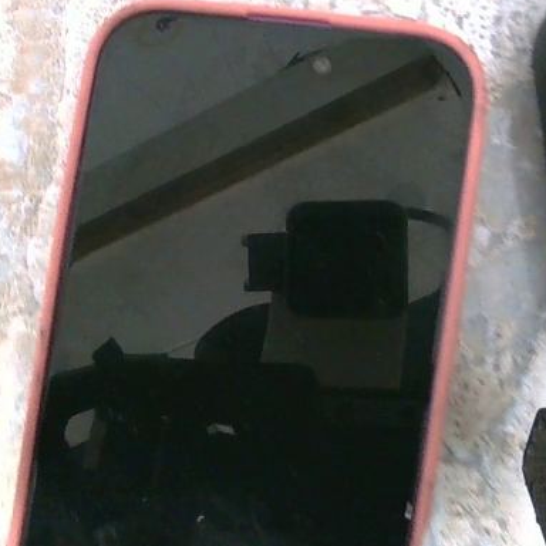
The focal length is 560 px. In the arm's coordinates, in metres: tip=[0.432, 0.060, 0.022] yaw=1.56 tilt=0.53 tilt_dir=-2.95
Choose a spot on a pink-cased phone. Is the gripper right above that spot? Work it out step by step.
Pink-cased phone: pixel (255, 309)
Where the gripper would land: (260, 435)
Error right in the image ≈ 0.000 m
Error up in the image ≈ 0.022 m
Image right, in the arm's axes = (cos(yaw), sin(yaw)) = (cos(1.56), sin(1.56)) = (0.011, 1.000)
Image up, in the arm's axes = (-sin(yaw), cos(yaw)) = (-1.000, 0.011)
Move = error right × image right + error up × image up = 0.000 × (0.011, 1.000) + 0.022 × (-1.000, 0.011) = (-0.022, 0.000) m
Goal = tip + move = (0.432, 0.060) + (-0.022, 0.000) = (0.410, 0.060) m
Length of the move = √((-0.022)² + 0.000²) = 0.022 m
Lined up (within 0.02 m)? 0.022 ≥ 0.02, so no
